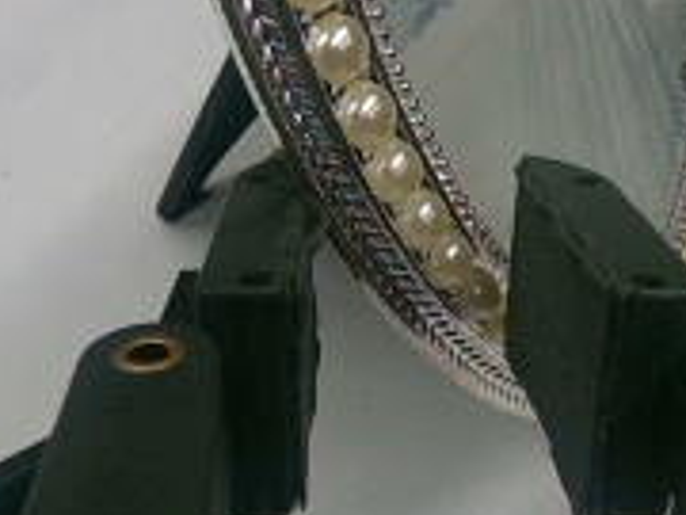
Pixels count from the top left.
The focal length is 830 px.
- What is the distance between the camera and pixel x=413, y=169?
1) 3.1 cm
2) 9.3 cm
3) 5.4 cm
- 2) 9.3 cm
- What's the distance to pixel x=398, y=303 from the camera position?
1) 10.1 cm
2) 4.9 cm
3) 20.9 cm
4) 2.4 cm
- 1) 10.1 cm
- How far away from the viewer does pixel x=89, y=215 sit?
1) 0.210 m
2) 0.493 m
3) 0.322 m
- 1) 0.210 m
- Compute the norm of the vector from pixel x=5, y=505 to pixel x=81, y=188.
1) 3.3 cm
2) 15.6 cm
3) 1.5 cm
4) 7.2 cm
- 2) 15.6 cm
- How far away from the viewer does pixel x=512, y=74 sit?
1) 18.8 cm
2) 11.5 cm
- 2) 11.5 cm
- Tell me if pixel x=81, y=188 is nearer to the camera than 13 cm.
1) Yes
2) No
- 2) No
